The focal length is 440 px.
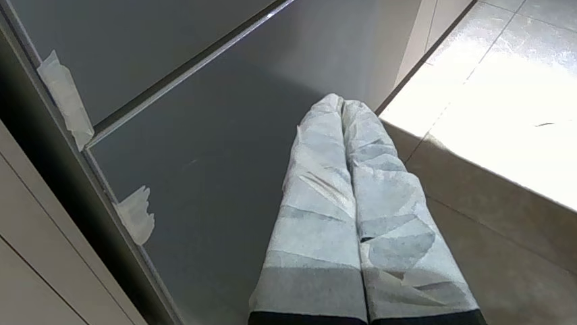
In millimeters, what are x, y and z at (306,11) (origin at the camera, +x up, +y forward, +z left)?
(219, 624, -25)

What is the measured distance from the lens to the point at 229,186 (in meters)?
0.677

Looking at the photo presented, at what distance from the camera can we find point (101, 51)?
1.305ft

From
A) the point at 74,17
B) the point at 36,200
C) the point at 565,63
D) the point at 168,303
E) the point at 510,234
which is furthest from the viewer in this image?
the point at 565,63

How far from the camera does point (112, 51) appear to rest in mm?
406

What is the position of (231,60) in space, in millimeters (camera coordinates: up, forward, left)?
(126, 536, 71)

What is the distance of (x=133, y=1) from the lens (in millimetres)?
397

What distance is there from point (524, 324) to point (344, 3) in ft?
2.813

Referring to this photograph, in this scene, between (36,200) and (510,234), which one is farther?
(510,234)

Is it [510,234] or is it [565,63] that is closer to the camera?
[510,234]

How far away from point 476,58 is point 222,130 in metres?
1.381

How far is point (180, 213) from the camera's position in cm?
61.1

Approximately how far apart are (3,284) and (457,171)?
45.61 inches

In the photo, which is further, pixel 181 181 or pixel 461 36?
pixel 461 36

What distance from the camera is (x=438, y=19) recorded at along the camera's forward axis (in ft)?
4.930

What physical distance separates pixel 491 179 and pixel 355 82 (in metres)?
0.637

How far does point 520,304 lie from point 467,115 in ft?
2.117

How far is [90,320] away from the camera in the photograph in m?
0.704

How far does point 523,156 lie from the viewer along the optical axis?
1.346 metres

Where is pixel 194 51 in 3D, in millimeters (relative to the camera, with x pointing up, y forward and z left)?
(124, 486, 104)

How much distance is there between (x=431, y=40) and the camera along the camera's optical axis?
1.540 m

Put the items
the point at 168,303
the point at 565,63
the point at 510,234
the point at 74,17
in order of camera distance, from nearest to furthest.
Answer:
the point at 74,17 → the point at 168,303 → the point at 510,234 → the point at 565,63

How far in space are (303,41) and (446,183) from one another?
31.79 inches
